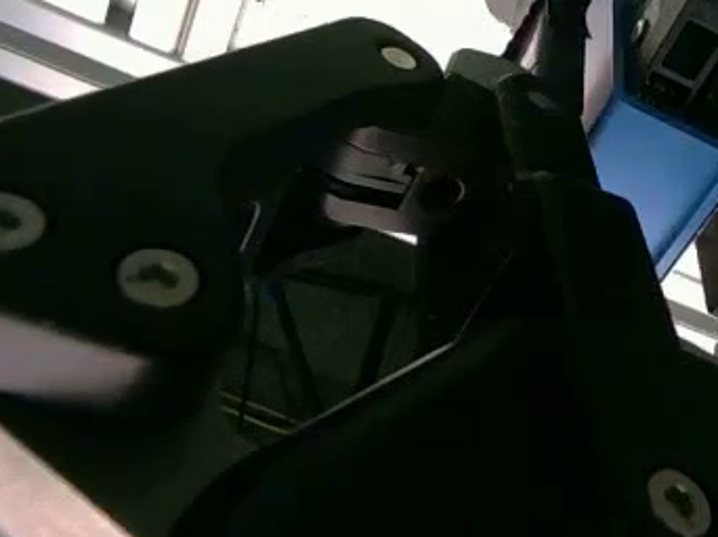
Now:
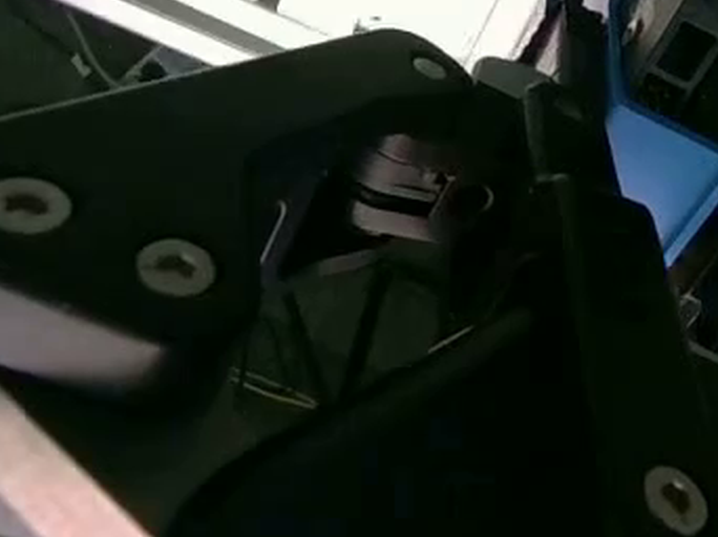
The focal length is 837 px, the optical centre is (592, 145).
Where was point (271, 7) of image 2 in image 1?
hidden
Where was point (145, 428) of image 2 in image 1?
on the gripper
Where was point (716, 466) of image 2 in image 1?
on the gripper
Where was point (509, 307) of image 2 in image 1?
on the gripper
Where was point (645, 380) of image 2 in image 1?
on the gripper
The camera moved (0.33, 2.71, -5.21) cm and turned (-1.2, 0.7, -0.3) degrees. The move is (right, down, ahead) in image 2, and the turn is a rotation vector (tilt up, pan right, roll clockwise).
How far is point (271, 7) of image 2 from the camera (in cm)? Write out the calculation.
Same point in image 1: hidden, so can't triangulate
Depth ~ 34.3 cm
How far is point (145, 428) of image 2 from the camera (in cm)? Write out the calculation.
Same point in image 1: it moves with the camera, so can't triangulate
Depth ~ 6.2 cm
